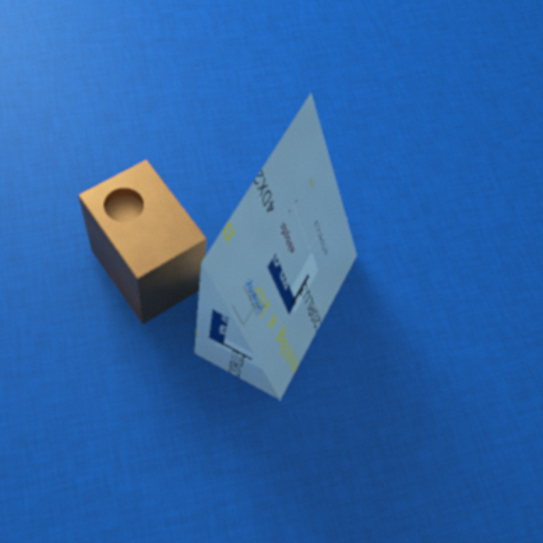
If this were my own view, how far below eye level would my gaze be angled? roughly 63 degrees
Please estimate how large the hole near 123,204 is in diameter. roughly 2.4 centimetres
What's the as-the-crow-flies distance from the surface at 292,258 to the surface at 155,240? roughly 8.2 centimetres
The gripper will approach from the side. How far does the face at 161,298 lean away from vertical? roughly 0 degrees
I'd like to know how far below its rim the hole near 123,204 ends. roughly 0.8 centimetres
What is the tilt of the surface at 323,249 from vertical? roughly 25 degrees
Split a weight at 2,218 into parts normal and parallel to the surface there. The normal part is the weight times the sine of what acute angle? roughly 90 degrees
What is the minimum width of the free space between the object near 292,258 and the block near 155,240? roughly 1.9 centimetres
